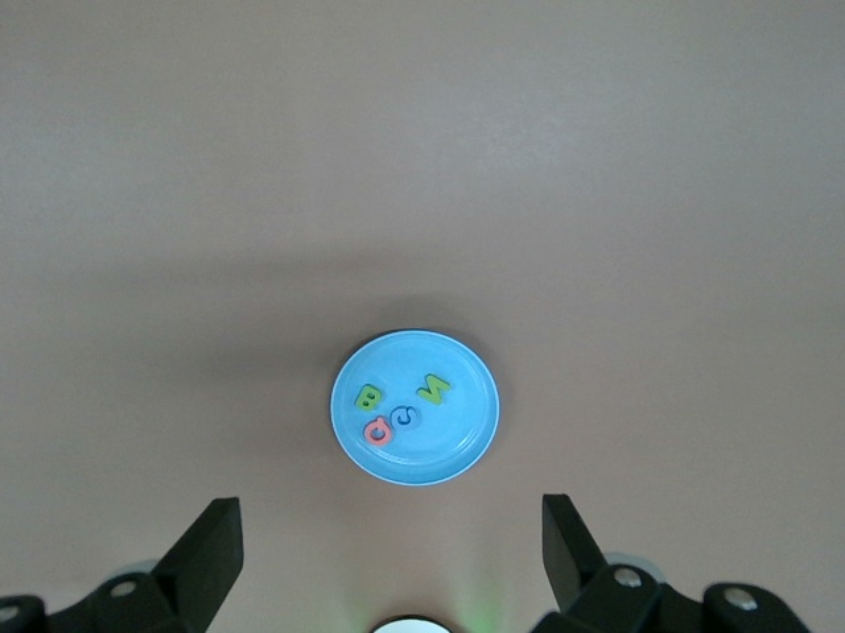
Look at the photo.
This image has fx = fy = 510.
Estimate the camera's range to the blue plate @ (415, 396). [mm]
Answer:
Looks like 617 millimetres.
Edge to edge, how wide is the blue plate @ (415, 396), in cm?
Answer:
Roughly 19.7 centimetres.
